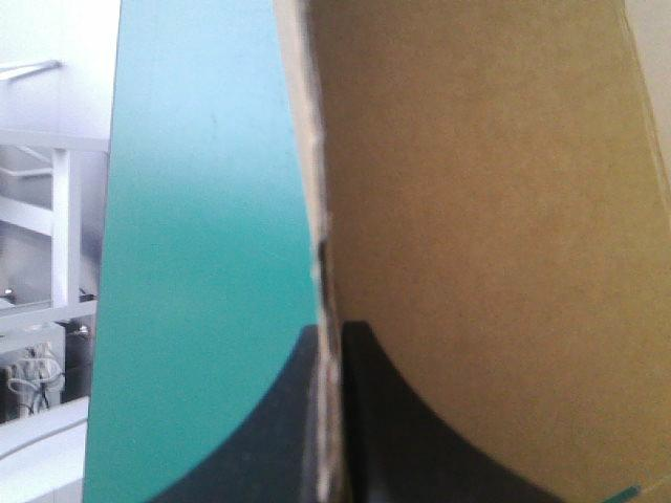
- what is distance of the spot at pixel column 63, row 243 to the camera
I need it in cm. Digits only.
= 152.5
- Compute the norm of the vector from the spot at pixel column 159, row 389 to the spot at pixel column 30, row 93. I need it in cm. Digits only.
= 198.7
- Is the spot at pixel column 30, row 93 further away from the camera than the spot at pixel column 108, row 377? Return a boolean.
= true
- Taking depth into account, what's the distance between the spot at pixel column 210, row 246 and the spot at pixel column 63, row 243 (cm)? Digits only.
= 131.1
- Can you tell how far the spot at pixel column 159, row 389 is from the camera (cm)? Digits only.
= 46.3
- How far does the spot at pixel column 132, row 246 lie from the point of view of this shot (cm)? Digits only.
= 46.4
